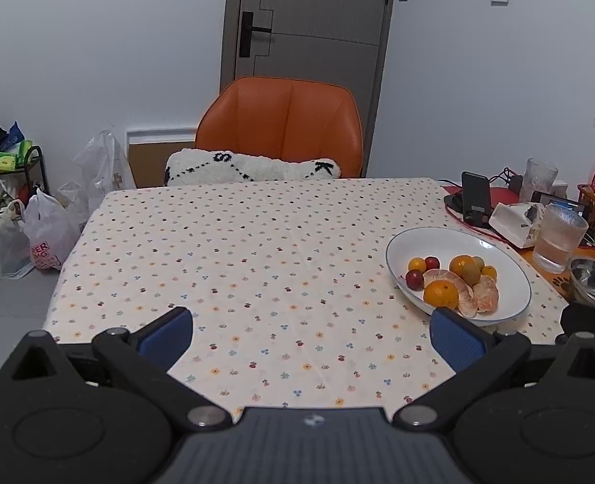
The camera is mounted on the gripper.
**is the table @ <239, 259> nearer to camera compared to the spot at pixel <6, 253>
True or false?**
True

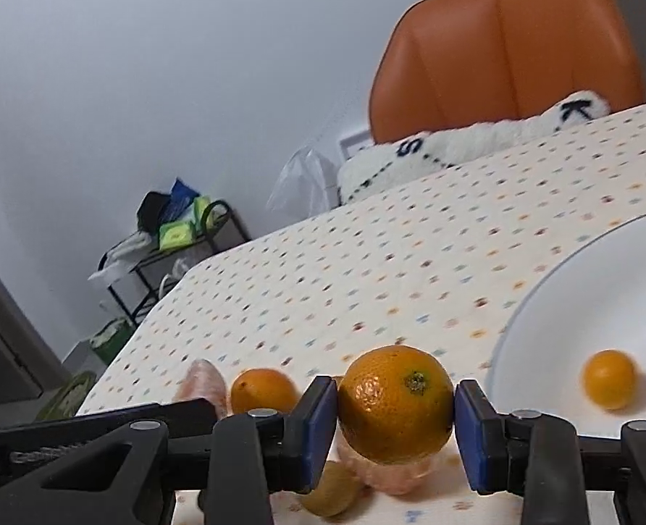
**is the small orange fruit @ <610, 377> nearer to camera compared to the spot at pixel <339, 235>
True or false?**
True

